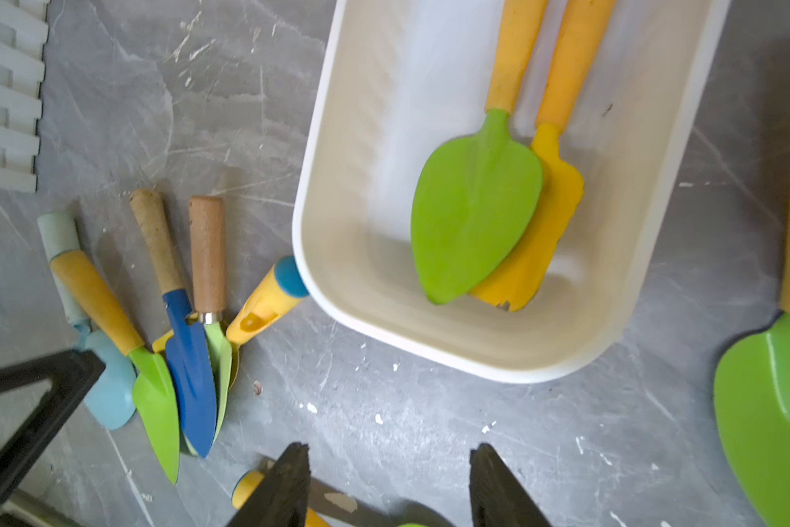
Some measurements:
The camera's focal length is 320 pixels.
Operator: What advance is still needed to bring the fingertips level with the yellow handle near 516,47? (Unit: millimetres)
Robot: 152 millimetres
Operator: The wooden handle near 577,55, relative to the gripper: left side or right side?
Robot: right
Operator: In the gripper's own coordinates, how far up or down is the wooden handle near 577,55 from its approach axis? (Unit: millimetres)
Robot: up 109 millimetres
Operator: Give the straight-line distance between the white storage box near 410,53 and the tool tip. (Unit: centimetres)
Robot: 22.7 centimetres
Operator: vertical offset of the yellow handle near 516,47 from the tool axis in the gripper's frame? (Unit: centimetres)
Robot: up 11.3 centimetres
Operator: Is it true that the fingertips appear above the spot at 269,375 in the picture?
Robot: no
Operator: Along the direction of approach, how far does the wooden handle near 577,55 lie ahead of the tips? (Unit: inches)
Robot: 5.6 inches
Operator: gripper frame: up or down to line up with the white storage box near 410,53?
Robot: up
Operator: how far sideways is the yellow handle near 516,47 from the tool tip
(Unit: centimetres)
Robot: right 7.5 centimetres
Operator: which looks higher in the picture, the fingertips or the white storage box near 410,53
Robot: the white storage box near 410,53
